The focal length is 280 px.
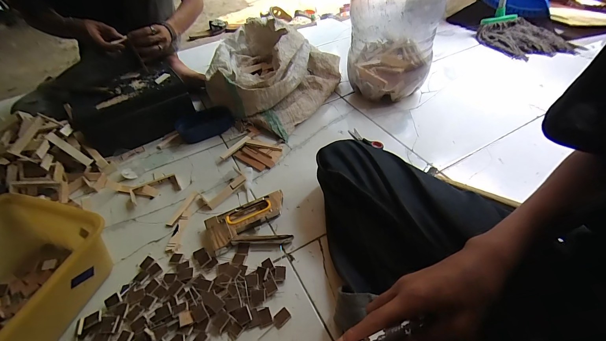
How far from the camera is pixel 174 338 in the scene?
1.395 feet

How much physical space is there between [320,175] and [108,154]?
1.951 ft

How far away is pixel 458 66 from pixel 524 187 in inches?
21.58

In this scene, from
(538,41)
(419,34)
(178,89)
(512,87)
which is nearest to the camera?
(419,34)

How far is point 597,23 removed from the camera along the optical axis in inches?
40.21

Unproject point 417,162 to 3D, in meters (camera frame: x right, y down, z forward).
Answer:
(0.277, -0.020, 0.666)

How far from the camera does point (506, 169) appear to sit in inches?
24.28

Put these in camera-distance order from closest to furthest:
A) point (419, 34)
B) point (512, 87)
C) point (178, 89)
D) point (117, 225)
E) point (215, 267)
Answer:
point (215, 267) < point (117, 225) < point (419, 34) < point (178, 89) < point (512, 87)

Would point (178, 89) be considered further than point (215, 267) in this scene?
Yes

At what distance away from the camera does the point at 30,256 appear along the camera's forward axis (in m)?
0.549

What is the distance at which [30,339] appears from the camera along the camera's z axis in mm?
405

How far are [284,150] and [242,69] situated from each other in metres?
0.444

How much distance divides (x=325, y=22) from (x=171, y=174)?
109.3 cm

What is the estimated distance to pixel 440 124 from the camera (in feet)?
2.513

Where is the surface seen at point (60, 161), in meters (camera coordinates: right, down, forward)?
(-0.596, -0.023, 0.675)

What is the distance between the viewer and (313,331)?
43.0cm

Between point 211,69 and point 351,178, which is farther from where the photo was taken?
point 211,69

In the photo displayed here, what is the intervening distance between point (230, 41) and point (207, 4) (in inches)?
56.01

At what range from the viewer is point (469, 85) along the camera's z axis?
2.939ft

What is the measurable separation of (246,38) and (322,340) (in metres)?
0.992

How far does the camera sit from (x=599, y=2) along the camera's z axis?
151.3 centimetres

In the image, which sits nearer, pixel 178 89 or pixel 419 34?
pixel 419 34

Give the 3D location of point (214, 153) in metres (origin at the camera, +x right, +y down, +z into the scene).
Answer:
(-0.240, -0.047, 0.749)
